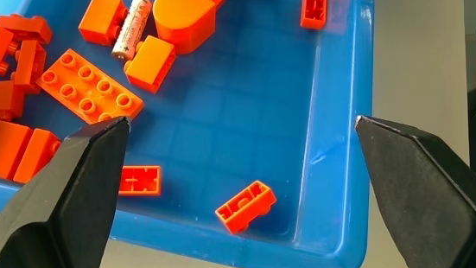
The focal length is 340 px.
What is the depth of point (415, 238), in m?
0.075
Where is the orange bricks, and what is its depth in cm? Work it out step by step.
Position in the image: (88, 86)
Opposite edges: (76, 114), (105, 73)
Span in pixels = sqrt((105 - 76)^2 + (114 - 73)^2) = 50 px
Actual span: about 2.8 cm
Distance = focal length * actual span / span in pixels = 340 * 2.8 / 50 = 19.0 cm
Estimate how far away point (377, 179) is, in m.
0.090
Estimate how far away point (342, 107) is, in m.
0.157
